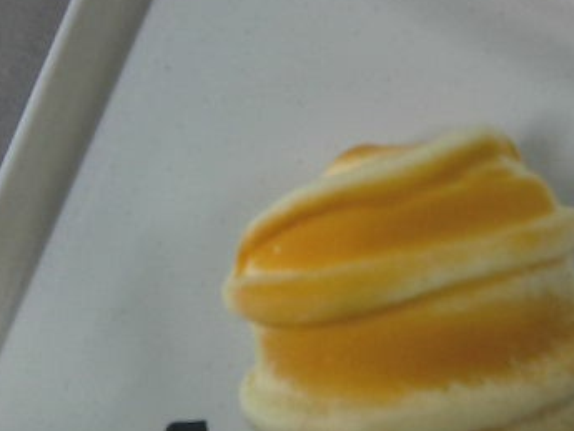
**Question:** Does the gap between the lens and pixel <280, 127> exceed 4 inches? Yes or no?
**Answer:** Yes

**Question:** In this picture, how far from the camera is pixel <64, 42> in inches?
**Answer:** Looks like 6.2 inches.

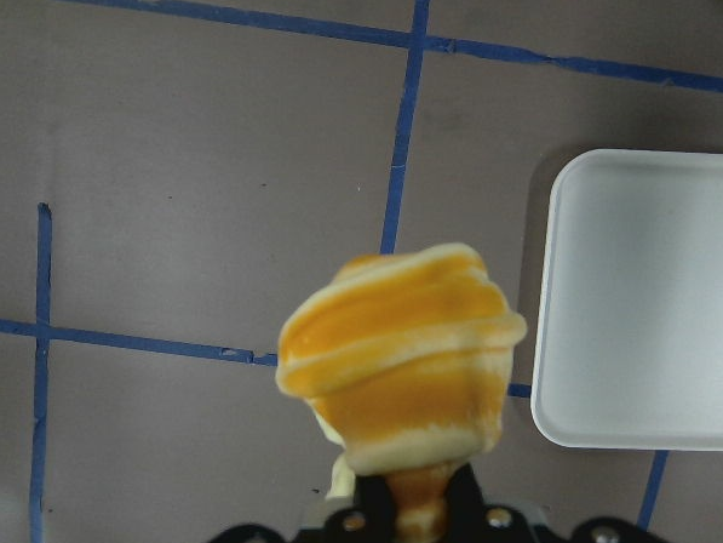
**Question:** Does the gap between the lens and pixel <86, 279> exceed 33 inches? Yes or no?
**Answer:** No

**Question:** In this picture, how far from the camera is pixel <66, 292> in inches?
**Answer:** Looks like 16.4 inches.

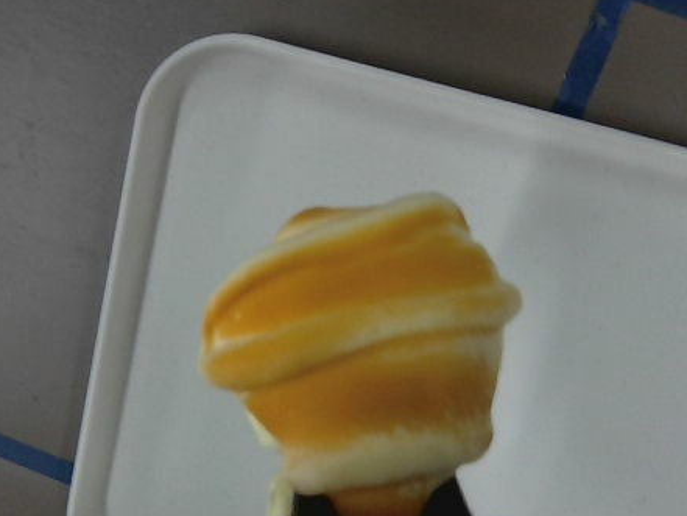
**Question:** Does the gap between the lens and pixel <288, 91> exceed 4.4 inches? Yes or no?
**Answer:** Yes

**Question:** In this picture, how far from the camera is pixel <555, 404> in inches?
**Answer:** Looks like 10.1 inches.

